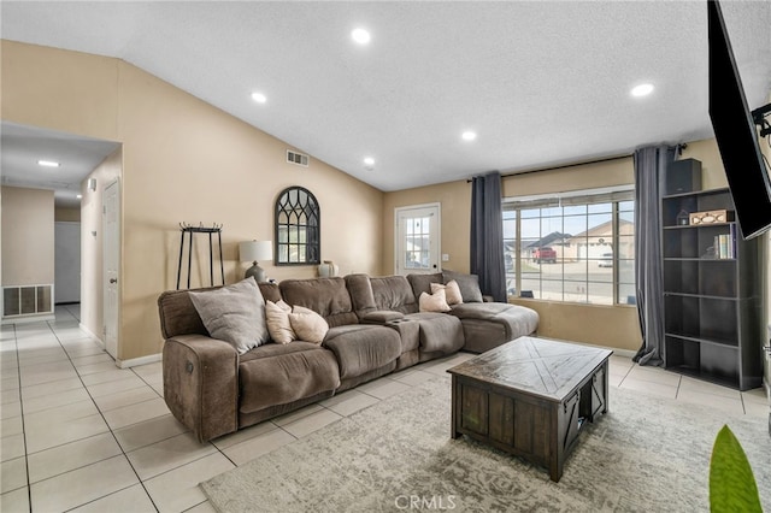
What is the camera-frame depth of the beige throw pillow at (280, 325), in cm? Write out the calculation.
Edges: (278, 300), (284, 344)
Real span across the line of sight ≈ 37.1 cm
Apparent span = √((284 - 278)² + (344 - 300)²) = 44 px
Focal length ≈ 360 px
Distance from the camera = focal length · real span / apparent span = 360 · 37.1 / 44 = 303.5 cm
